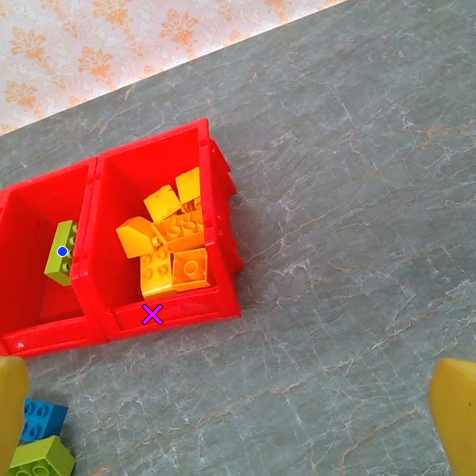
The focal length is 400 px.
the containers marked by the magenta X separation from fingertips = 247 millimeters
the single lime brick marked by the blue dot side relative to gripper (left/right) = left
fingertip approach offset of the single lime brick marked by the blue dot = 293 millimeters
